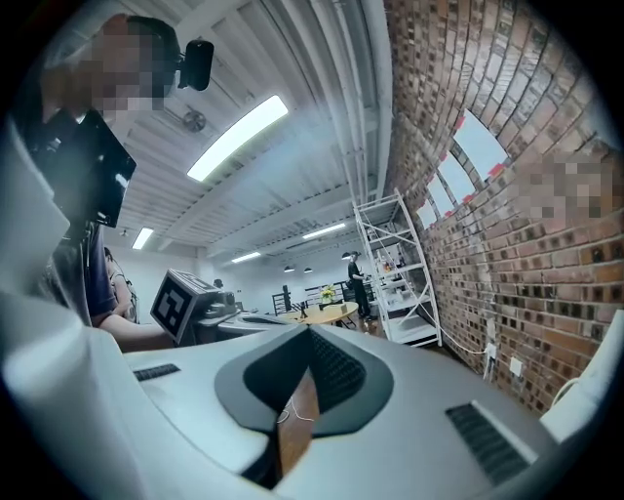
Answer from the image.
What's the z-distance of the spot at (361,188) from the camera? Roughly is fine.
2.48 meters
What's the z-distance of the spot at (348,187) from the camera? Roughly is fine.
2.83 meters
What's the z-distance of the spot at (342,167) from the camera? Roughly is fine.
2.39 meters
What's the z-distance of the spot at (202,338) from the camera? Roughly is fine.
0.12 meters
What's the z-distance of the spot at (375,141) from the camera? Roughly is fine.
1.73 meters
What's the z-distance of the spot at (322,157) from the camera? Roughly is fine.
2.10 meters
